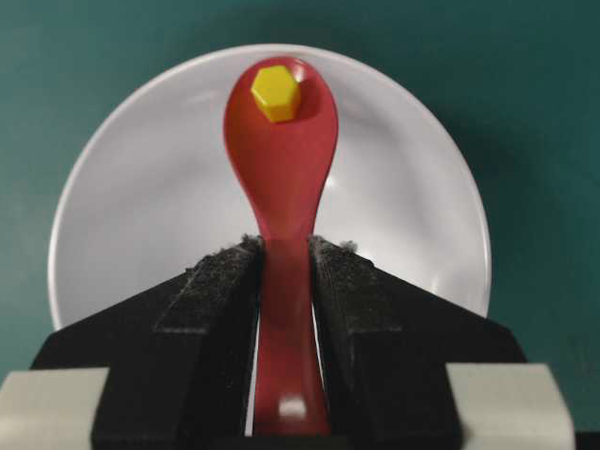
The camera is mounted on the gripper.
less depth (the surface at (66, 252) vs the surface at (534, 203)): The surface at (66, 252).
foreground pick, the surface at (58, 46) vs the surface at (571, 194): The surface at (571, 194).
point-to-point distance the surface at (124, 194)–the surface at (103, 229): 16 mm.
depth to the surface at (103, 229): 236 mm.
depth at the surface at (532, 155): 265 mm.
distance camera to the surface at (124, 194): 240 mm.
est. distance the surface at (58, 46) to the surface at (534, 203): 236 mm.
